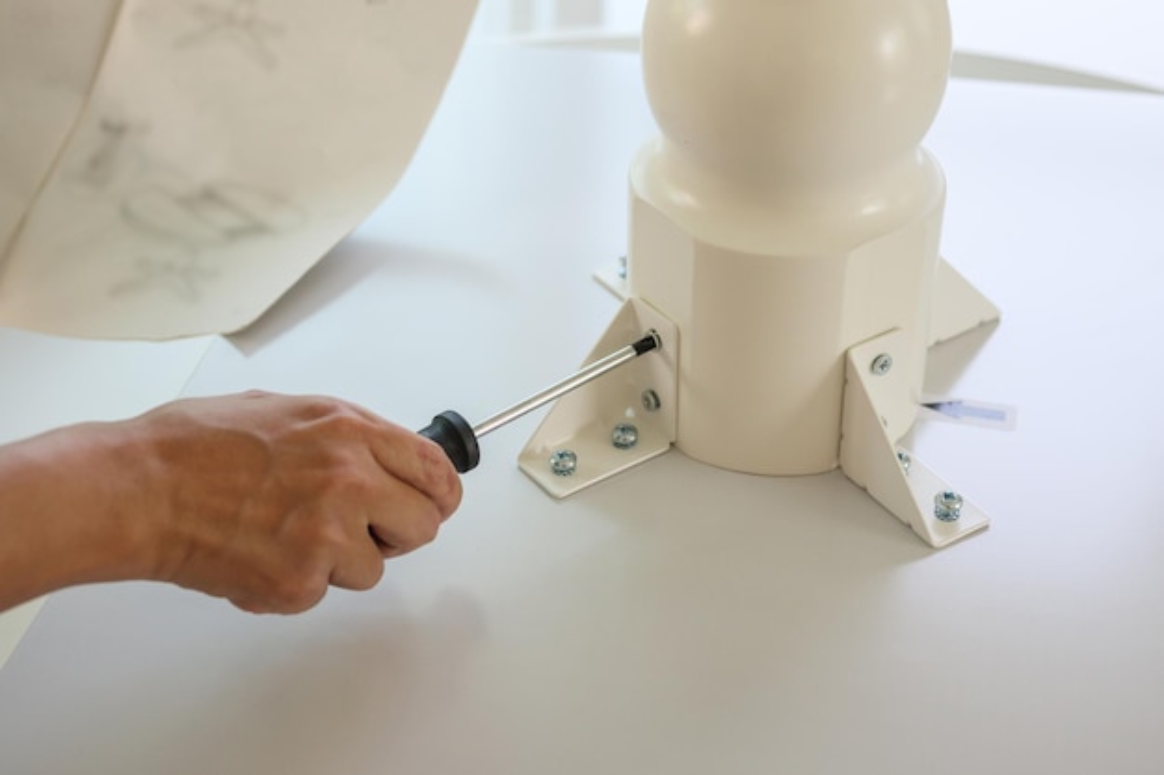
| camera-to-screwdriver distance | 0.79 meters |
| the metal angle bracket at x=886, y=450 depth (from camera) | 0.80 meters |
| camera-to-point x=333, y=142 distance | 0.95 meters |
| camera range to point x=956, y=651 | 0.75 meters |
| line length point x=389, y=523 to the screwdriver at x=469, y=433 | 0.06 meters |
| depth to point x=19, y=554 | 0.68 meters |
